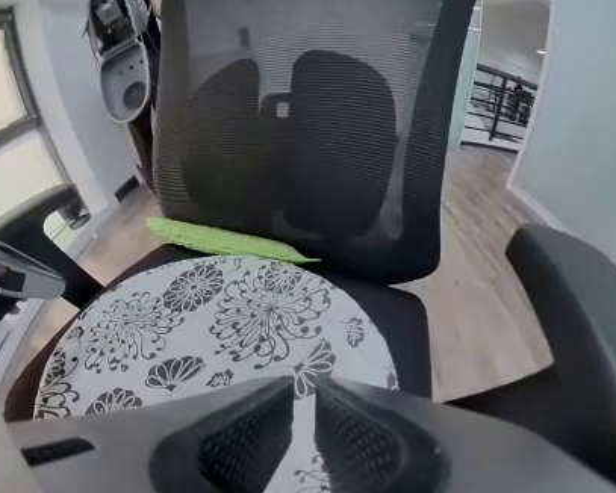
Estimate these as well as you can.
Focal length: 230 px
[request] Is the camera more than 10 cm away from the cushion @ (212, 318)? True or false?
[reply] True.
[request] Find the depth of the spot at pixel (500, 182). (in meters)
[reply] 1.574 m.
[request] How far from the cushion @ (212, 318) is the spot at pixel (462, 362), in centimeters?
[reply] 77.7 cm.
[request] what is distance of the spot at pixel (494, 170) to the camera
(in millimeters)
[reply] 1756 mm.
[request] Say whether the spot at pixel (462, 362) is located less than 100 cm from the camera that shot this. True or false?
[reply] True.
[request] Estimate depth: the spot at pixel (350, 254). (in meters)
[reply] 0.331 m.
